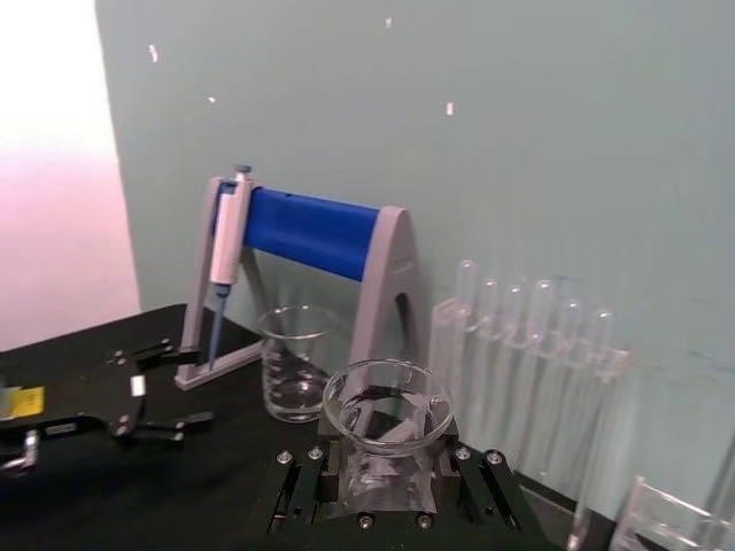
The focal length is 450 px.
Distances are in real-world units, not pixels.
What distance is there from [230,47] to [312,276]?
0.347 meters

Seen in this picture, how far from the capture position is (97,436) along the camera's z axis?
1.647 ft

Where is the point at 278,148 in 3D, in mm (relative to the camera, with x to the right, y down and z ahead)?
(-118, -175, 620)

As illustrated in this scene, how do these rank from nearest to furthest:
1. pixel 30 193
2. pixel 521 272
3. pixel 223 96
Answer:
pixel 521 272
pixel 223 96
pixel 30 193

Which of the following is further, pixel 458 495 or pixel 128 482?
pixel 128 482

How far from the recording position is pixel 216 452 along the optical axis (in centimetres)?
49.0

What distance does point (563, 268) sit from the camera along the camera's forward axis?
398 mm

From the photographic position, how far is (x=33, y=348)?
68.7 cm

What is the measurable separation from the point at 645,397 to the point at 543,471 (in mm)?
137

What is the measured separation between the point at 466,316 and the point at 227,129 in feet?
1.605

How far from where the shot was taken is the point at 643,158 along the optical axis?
0.338 meters

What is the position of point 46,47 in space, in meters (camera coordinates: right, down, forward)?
(-0.606, -0.435, 0.853)

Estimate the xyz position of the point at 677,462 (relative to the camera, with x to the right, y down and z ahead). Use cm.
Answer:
(26.0, 15.5, 37.3)

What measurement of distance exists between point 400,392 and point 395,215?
24.7 cm

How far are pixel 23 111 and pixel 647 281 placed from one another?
1.056 m

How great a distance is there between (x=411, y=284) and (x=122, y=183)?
2.784 ft

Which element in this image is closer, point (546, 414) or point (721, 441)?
point (721, 441)

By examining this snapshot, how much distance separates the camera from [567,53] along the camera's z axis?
0.356m

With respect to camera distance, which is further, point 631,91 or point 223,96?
point 223,96

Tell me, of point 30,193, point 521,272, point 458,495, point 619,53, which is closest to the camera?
point 458,495

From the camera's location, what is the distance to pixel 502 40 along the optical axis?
38.6 centimetres

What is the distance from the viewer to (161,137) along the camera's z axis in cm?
83.7

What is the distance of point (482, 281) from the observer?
40.1 centimetres
